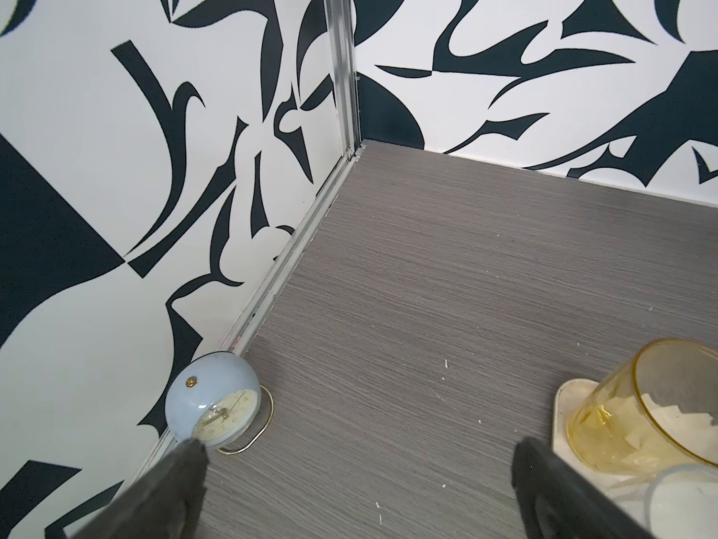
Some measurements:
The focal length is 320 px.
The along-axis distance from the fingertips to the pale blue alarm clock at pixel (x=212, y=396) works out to 15.5 cm.
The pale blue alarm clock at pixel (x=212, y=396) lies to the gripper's left.
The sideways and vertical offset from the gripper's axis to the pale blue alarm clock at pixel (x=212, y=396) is 12.7 cm left and 13.6 cm down.
